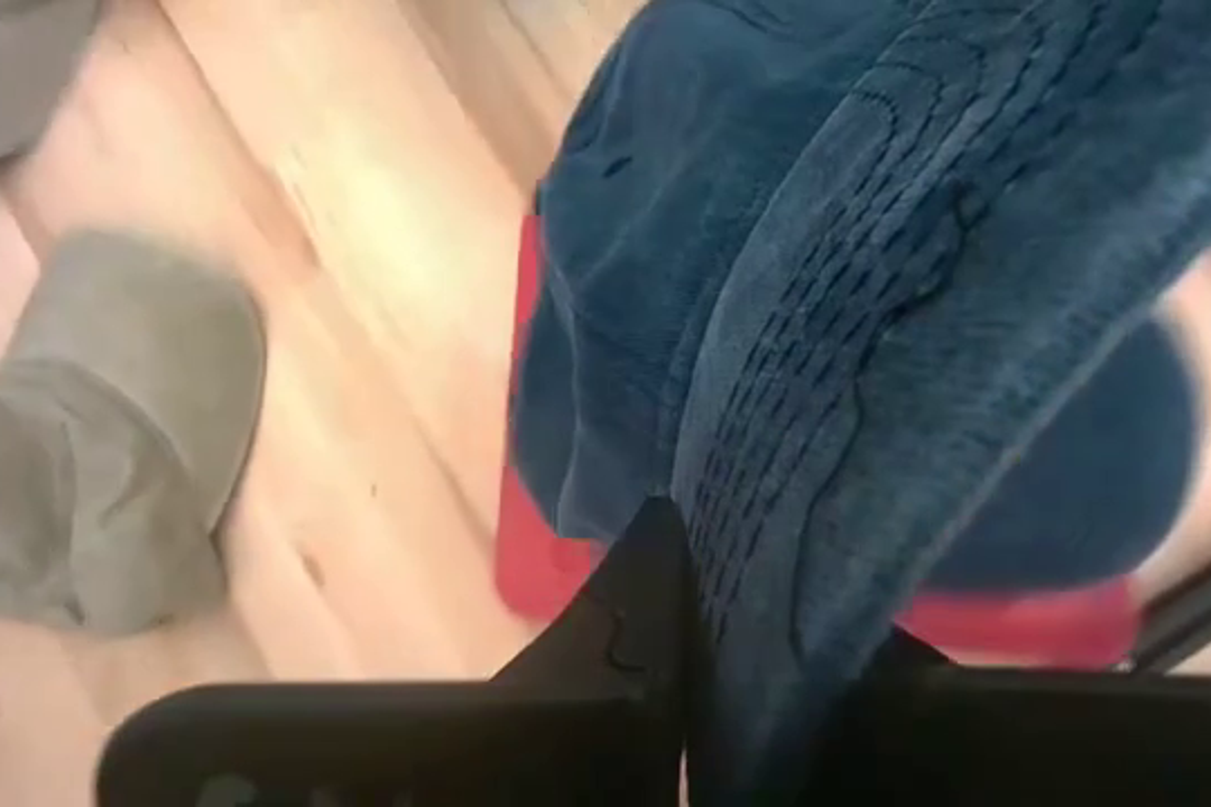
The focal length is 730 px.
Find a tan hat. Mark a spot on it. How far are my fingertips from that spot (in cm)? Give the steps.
Where the fingertips would meet: at (692, 532), depth ≈ 10.9 cm
Tan hat: at (79, 478), depth ≈ 34.4 cm
Ahead = object depth − fingertip depth = 34.4 − 10.9 = 23.5 cm
Right of the fingertips ≈ -27.1 cm
Down from the fingertips ≈ 1.5 cm
Total distance = √(ahead² + right² + down²) = √(23.5² + (-27.1)² + 1.5²) = 35.9 cm
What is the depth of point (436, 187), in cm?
39.6
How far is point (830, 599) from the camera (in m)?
0.067
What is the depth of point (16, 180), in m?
0.419
